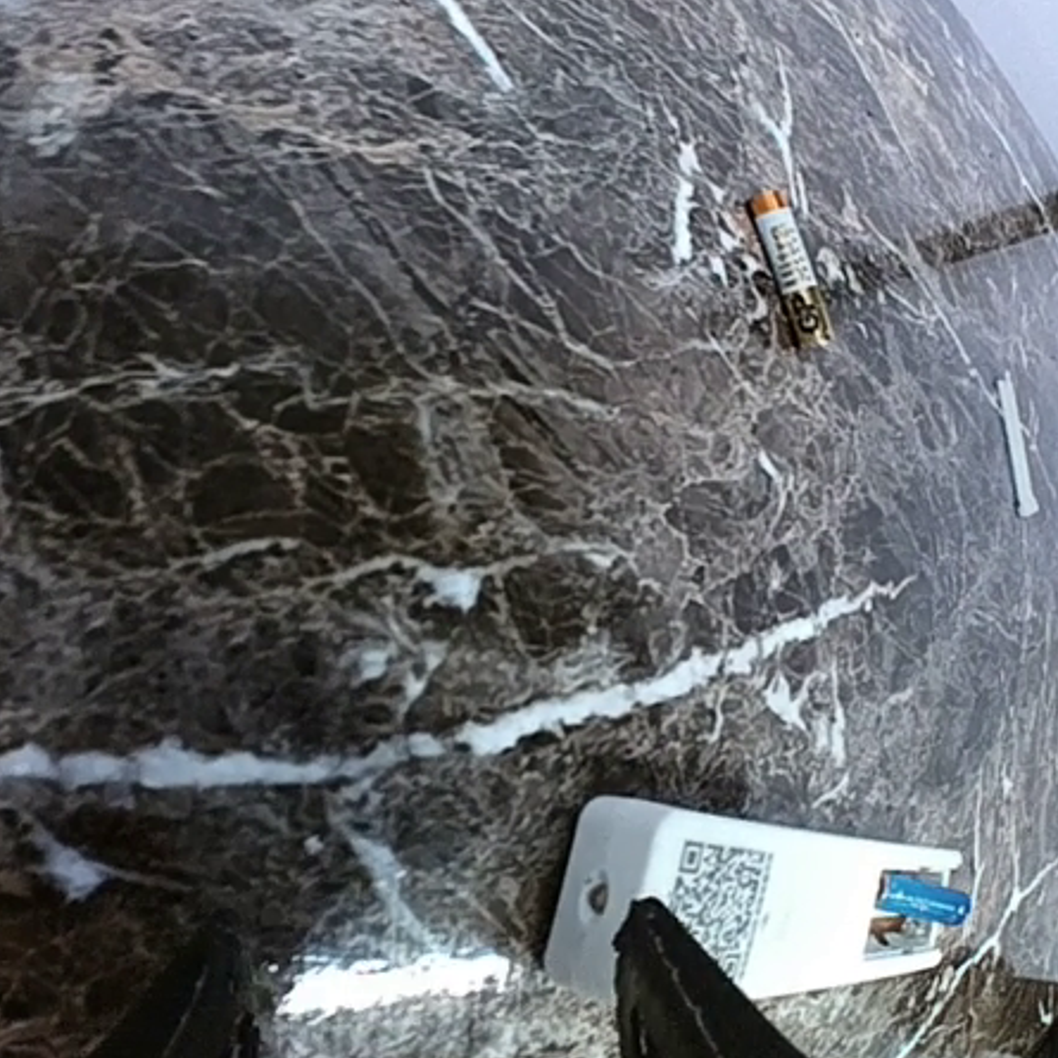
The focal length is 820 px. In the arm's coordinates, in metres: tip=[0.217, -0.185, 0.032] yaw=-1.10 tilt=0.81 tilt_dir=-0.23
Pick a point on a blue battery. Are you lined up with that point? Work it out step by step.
Blue battery: at (911, 899)
Where the gripper would land if lowered straight down: (351, 899)
Gap right in the picture ≈ 0.146 m
Gap up in the picture ≈ -0.034 m
Picture right, in the arm's axes = (cos(yaw), sin(yaw)) = (cos(-1.10), sin(-1.10)) = (0.454, -0.891)
Picture up, in the arm's axes = (-sin(yaw), cos(yaw)) = (0.891, 0.454)
Move = gap right × picture right + gap up × picture up = 0.146 × (0.454, -0.891) + (-0.034) × (0.891, 0.454) = (0.036, -0.146) m
Goal = tip + move = (0.217, -0.185) + (0.036, -0.146) = (0.253, -0.331) m
Distance to move = √(0.036² + (-0.146)²) = 0.150 m
Lined up (within 0.02 m)? 0.150 ≥ 0.02, so no
